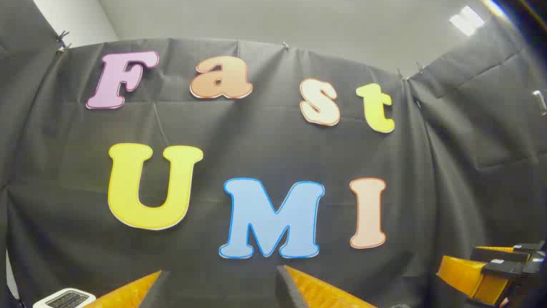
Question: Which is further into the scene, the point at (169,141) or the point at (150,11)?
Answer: the point at (150,11)

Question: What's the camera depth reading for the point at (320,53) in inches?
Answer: 42.7 inches

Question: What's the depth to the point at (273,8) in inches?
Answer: 71.5 inches

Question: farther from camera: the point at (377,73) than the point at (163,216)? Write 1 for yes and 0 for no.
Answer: 1

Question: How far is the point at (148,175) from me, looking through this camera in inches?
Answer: 28.6 inches

